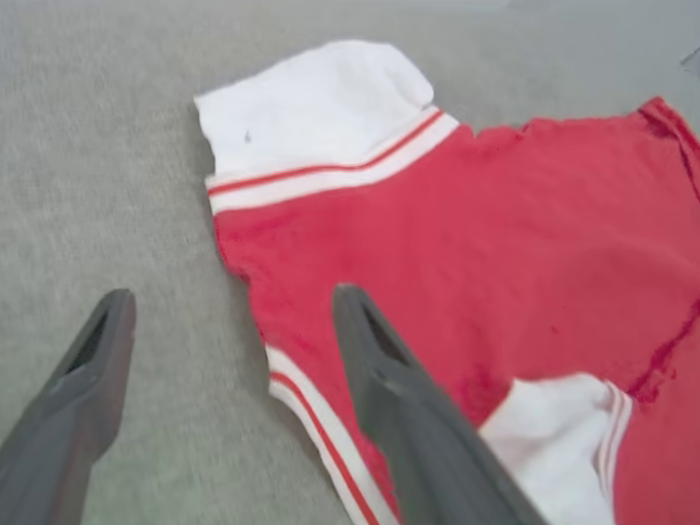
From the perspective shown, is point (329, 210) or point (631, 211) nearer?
point (329, 210)

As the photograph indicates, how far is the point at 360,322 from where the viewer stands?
96 mm

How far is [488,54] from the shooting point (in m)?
0.40

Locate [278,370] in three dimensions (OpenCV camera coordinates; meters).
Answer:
(-0.026, 0.038, 0.180)

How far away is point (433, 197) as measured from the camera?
0.892 ft

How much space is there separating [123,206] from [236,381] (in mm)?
83

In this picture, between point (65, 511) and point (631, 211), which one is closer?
point (65, 511)

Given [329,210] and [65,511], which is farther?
[329,210]

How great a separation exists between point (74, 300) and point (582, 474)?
0.653 feet

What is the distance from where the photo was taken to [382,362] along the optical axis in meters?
0.09

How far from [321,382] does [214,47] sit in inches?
7.45

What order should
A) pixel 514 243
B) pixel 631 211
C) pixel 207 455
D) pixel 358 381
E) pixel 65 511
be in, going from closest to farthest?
pixel 65 511 → pixel 358 381 → pixel 207 455 → pixel 514 243 → pixel 631 211

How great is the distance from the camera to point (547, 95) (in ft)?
1.31

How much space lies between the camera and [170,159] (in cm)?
21.0

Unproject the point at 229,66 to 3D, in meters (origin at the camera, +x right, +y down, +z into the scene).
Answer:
(-0.065, -0.107, 0.258)

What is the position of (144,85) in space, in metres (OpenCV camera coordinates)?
(-0.100, -0.087, 0.225)

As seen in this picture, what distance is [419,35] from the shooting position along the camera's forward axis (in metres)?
0.36

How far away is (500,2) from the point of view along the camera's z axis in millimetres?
729

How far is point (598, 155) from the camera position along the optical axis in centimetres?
37.8

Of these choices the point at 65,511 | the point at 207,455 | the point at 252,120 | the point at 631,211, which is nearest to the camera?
the point at 65,511

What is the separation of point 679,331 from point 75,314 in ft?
1.05

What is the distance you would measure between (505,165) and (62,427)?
0.29 metres

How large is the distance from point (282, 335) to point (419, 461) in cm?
11.9
